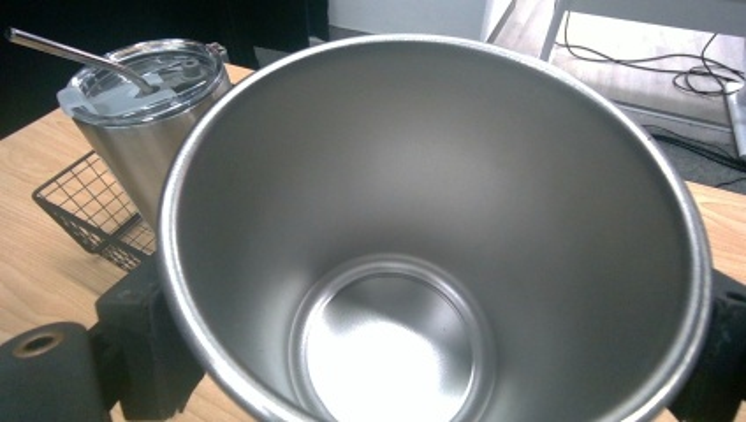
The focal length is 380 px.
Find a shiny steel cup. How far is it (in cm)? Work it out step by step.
Location: (136, 125)
Edges: (104, 158), (224, 70)
Size in pixels = sqrt((224 - 104)^2 + (158 - 70)^2) = 149 px
True size ≈ 8.4 cm
Depth = focal length * true size / size in pixels = 380 * 8.4 / 149 = 21.4 cm
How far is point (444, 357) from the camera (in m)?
0.116
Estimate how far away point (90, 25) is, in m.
0.944
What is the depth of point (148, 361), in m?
0.064
